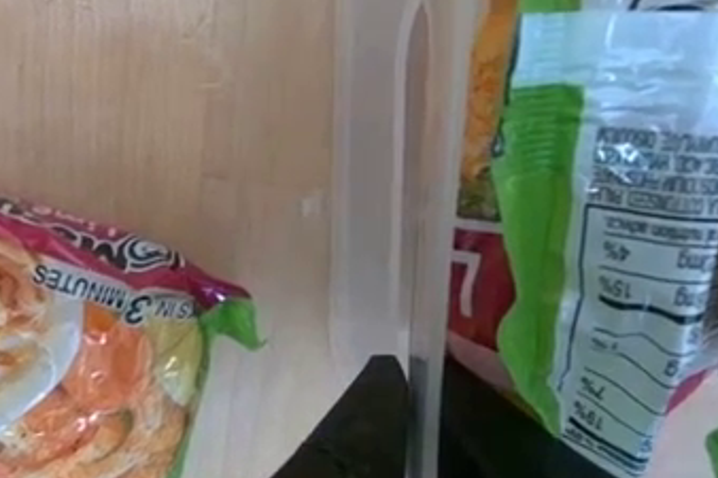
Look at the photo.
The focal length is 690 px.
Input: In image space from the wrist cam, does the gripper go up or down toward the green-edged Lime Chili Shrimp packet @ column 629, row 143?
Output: Up.
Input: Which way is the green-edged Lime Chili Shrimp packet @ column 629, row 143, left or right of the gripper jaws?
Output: Right.
